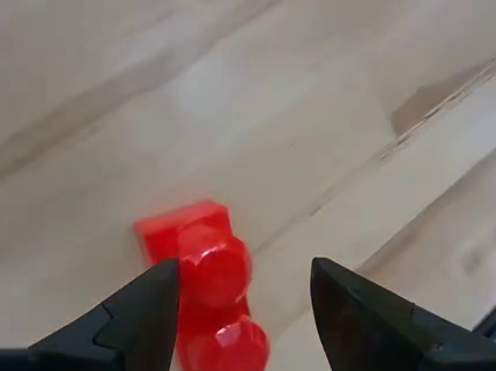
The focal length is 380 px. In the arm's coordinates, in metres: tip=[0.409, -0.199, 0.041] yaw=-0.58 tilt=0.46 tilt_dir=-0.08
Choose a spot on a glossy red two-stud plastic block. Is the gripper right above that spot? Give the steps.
Glossy red two-stud plastic block: at (209, 294)
Going straight down, the gripper lands at: (237, 269)
Gap right in the picture ≈ -0.010 m
Gap up in the picture ≈ -0.007 m
Picture right, in the arm's axes = (cos(yaw), sin(yaw)) = (cos(-0.58), sin(-0.58)) = (0.836, -0.548)
Picture up, in the arm's axes = (-sin(yaw), cos(yaw)) = (0.548, 0.836)
Move = gap right × picture right + gap up × picture up = -0.010 × (0.836, -0.548) + (-0.007) × (0.548, 0.836) = (-0.012, 0.000) m
New position = tip + move = (0.409, -0.199) + (-0.012, 0.000) = (0.397, -0.199) m
Distance to move = √((-0.012)² + 0.000²) = 0.012 m
Lined up (within 0.02 m)? 0.012 < 0.02, so yes
